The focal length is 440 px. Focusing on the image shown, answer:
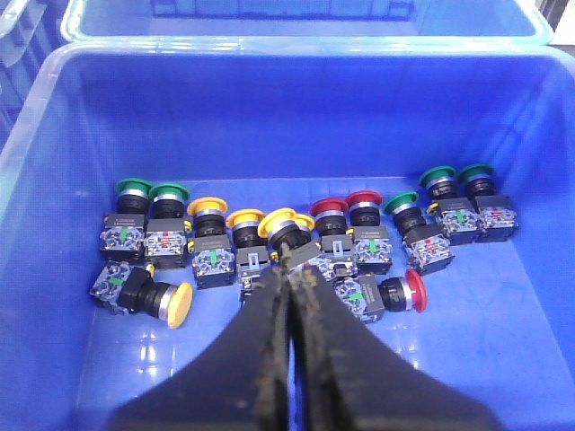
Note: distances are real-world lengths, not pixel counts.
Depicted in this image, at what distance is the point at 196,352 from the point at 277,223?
0.124m

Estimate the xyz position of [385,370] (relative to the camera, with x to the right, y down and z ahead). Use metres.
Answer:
(0.014, 0.026, 0.065)

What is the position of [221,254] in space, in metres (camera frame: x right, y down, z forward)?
(-0.059, 0.052, 0.387)

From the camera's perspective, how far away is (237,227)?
39.9 centimetres

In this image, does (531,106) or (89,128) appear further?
(531,106)

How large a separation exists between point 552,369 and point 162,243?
1.137ft

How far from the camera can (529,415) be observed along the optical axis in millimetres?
347

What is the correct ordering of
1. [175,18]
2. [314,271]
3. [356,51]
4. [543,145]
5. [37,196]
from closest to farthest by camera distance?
1. [314,271]
2. [37,196]
3. [356,51]
4. [543,145]
5. [175,18]

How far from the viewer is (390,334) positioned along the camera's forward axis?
381 millimetres

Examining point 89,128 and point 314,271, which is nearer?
point 314,271

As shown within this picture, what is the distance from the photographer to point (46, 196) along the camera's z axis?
298 mm

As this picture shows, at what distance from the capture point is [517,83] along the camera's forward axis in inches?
15.56

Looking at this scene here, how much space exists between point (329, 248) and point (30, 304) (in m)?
0.230

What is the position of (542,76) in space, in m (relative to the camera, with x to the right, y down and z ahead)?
(0.220, -0.103, 0.385)

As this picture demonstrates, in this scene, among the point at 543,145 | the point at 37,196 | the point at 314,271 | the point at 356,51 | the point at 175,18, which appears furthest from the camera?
the point at 175,18

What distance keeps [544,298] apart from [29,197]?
0.419 metres

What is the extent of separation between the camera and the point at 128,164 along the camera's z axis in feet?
1.400

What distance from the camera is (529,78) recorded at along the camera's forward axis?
391 mm

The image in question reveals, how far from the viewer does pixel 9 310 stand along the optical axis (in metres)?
0.249

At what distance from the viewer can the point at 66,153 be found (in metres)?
0.330

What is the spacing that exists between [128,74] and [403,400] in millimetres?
355

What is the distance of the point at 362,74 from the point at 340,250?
153mm
